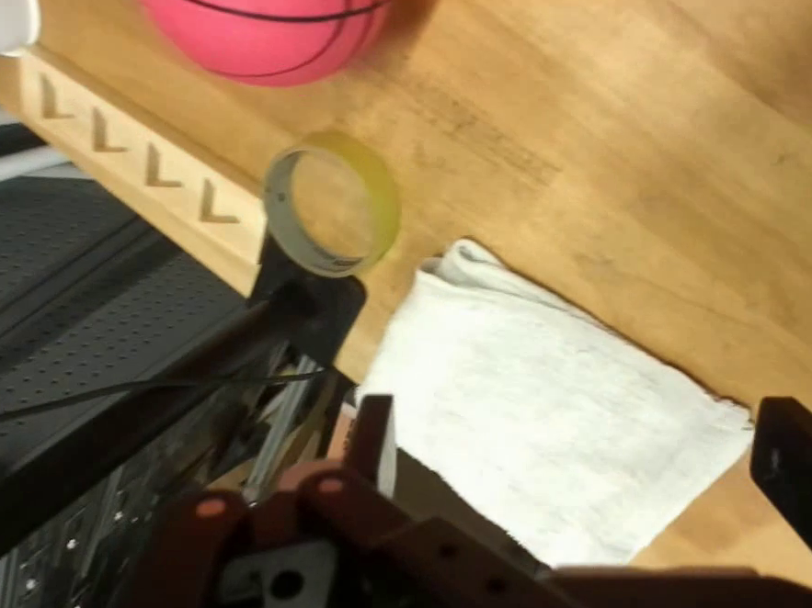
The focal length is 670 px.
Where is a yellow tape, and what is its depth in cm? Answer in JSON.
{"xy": [383, 200], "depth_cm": 38.4}
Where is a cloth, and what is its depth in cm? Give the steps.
Position in the image: (555, 377)
Edge pixels: (387, 327), (683, 509)
Apparent span = sqrt((683 - 387)^2 + (509 - 327)^2) = 347 px
Physical span: about 21.0 cm
Depth = focal length * physical span / apparent span = 670 * 21.0 / 347 = 40.5 cm
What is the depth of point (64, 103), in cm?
47.5
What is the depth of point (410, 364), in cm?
43.7
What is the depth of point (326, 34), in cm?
28.5
